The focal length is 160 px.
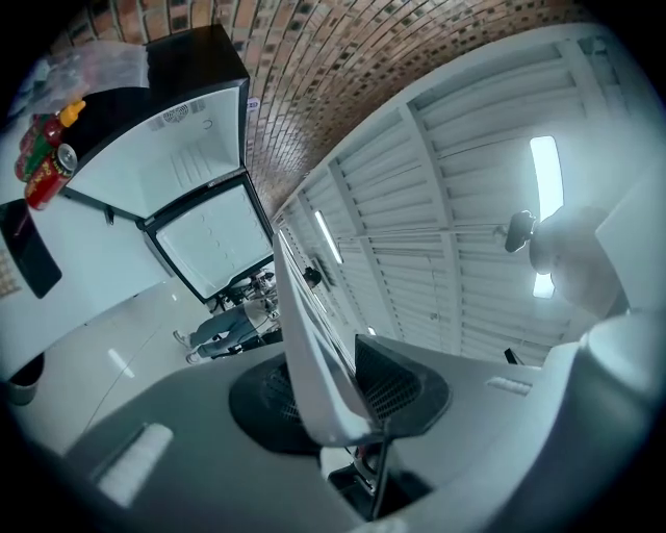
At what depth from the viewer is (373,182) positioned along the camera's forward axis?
2.13 m

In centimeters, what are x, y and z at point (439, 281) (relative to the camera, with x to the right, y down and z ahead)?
(154.5, 29.8, 206.7)

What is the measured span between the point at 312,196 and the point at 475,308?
3874mm

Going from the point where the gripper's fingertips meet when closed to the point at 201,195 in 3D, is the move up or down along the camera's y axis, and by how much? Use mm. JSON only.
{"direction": "up", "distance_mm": 299}

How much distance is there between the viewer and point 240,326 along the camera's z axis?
1.24m

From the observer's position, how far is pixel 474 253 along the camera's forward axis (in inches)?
58.52

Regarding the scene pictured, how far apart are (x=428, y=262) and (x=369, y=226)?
1150mm

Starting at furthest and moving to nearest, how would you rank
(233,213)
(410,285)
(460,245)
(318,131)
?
(410,285)
(460,245)
(318,131)
(233,213)

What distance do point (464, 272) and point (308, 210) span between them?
143.99 inches

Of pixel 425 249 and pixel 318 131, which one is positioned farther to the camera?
pixel 425 249

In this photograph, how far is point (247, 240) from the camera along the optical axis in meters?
0.63

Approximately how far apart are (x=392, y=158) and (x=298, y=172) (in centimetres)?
131.2

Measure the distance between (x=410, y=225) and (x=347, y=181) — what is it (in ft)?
4.27

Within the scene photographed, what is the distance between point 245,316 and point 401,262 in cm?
235.7

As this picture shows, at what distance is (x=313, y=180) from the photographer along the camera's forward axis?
321.4 cm

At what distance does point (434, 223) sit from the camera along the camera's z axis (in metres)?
1.72

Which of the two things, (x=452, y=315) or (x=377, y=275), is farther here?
(x=377, y=275)

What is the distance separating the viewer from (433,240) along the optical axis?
1.85m

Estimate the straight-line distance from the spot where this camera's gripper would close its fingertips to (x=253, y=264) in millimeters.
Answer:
693

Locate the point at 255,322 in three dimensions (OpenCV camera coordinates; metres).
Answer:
(-0.707, 0.539, 1.254)

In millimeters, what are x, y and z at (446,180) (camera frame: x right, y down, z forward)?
(1168, -848, 1332)

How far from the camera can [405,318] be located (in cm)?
324.9

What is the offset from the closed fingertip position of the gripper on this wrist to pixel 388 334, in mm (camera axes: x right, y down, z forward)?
(1530, 2057, 4042)

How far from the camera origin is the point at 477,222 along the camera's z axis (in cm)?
129.6

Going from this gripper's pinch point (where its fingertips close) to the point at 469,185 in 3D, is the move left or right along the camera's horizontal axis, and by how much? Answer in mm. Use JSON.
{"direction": "right", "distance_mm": 1316}

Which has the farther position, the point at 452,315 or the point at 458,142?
the point at 452,315

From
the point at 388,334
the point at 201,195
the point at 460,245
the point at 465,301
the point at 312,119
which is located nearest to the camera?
the point at 201,195
